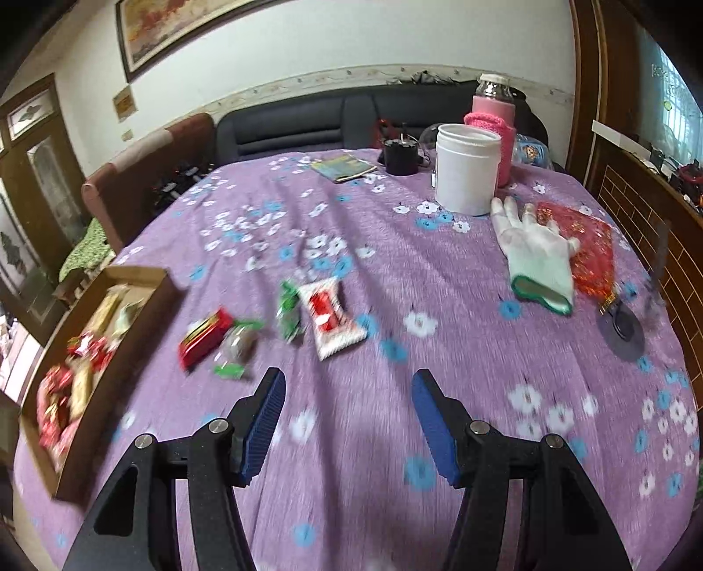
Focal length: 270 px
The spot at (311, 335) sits 8.5in from the camera.
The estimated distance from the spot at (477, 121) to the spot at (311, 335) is 14.7in.
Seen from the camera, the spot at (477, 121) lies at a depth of 11.6in.
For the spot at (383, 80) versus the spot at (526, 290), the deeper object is the spot at (383, 80).
